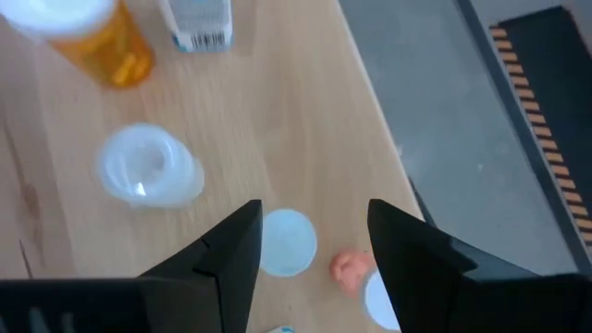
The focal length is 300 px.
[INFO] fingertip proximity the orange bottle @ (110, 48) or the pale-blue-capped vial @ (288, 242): The pale-blue-capped vial
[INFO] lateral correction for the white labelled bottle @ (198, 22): Left
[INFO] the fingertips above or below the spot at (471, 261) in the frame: Above
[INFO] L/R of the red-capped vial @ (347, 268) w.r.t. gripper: Right
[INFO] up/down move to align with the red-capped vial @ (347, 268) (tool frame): Down: 0.059 metres
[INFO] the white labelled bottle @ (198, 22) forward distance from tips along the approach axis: 0.090 metres
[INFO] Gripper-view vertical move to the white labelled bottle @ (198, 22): Up
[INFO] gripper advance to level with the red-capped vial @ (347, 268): 0.045 metres
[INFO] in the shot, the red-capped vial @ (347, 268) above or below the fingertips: Below
